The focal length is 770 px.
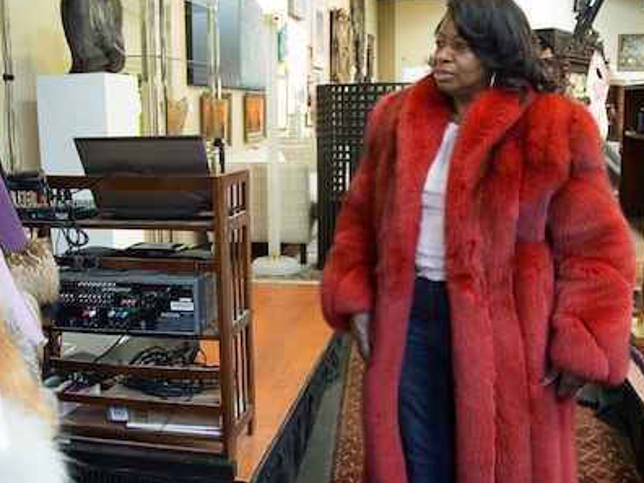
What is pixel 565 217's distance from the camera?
1518mm

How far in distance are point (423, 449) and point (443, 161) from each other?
616 millimetres

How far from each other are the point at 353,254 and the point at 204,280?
1.57ft

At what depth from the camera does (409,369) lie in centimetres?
164

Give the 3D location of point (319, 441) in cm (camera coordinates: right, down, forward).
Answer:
(-1, 78, 298)

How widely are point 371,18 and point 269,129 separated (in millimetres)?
10273

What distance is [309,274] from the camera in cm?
512

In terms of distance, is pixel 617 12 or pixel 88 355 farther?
pixel 617 12

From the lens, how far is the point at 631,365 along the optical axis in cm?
335

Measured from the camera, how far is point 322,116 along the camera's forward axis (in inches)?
199

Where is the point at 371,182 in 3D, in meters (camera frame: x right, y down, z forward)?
(0.11, -0.13, 1.75)

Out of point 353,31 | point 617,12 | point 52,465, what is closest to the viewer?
point 52,465

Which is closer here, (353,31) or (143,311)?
(143,311)

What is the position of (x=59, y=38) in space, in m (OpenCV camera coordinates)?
(-1.22, -0.94, 3.51)

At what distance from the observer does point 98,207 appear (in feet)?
6.81

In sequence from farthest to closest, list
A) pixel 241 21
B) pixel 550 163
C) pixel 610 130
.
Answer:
pixel 610 130 → pixel 241 21 → pixel 550 163

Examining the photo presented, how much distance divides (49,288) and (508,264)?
40.8 inches

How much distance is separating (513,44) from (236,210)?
34.8 inches

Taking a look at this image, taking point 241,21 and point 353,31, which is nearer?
point 241,21

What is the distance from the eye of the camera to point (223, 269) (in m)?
1.96

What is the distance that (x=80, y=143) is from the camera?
199 cm

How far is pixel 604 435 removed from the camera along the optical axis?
3026 mm

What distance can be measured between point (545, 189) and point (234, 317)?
957 millimetres
